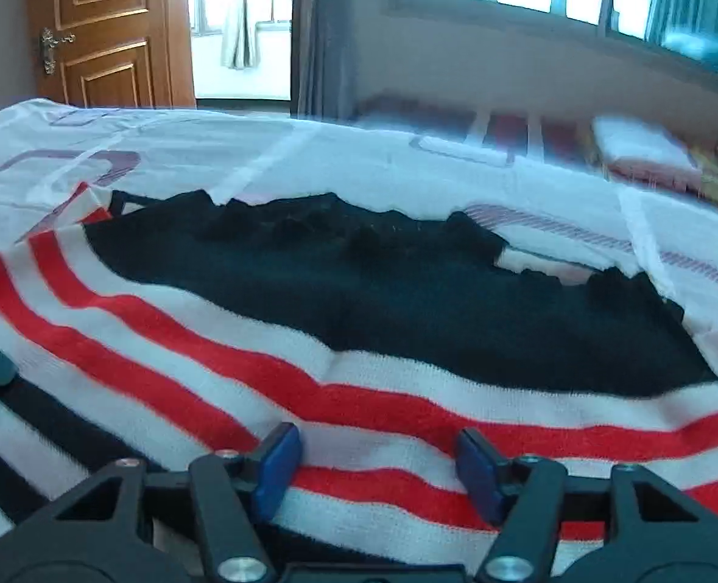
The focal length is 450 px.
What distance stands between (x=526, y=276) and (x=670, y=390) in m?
0.110

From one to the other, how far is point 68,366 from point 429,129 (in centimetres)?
144.4

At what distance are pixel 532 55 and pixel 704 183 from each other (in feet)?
2.899

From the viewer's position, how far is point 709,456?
141 mm

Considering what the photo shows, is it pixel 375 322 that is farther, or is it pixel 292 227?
pixel 292 227

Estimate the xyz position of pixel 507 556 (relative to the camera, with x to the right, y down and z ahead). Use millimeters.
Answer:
(22, 39, 57)

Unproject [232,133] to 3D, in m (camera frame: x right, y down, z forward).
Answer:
(-0.138, -0.175, 0.466)

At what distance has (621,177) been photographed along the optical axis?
1.059 m

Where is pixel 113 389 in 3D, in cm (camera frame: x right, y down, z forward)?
(-9.6, 3.6, 15.5)

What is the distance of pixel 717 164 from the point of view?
1195 mm

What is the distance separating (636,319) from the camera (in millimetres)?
225

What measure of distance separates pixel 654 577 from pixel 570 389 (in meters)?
0.143

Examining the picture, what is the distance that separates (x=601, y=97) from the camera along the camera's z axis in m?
1.529

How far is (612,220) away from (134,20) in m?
2.227

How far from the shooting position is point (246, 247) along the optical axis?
0.264 metres

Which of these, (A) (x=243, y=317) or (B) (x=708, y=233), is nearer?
(A) (x=243, y=317)

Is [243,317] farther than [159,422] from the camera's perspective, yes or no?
Yes

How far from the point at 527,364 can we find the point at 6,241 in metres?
0.404

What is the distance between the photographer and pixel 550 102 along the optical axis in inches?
63.64

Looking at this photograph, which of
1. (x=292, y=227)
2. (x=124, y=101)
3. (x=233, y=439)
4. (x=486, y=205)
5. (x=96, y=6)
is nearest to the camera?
(x=233, y=439)

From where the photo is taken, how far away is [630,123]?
52.42 inches

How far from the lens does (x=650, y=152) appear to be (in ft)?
3.538

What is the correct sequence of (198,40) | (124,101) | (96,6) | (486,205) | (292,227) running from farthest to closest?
(198,40) > (124,101) > (96,6) > (486,205) > (292,227)
